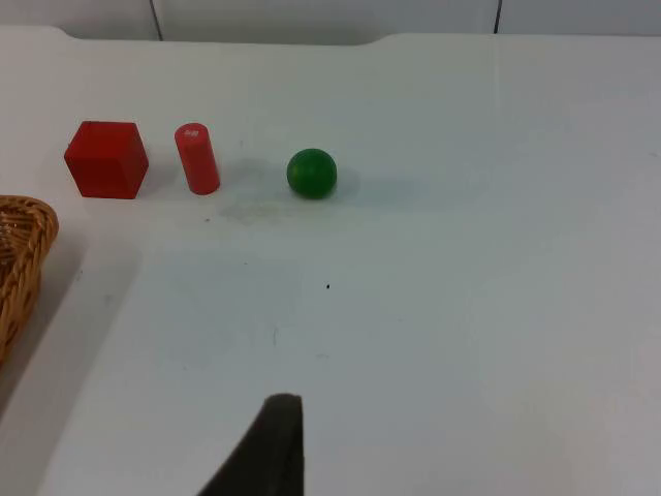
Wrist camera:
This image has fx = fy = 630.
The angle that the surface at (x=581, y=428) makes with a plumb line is 90°.
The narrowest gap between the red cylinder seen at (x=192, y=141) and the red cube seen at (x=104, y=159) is 2 in.
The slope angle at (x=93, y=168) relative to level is 88°.
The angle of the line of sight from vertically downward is 42°.
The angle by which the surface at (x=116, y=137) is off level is 2°.
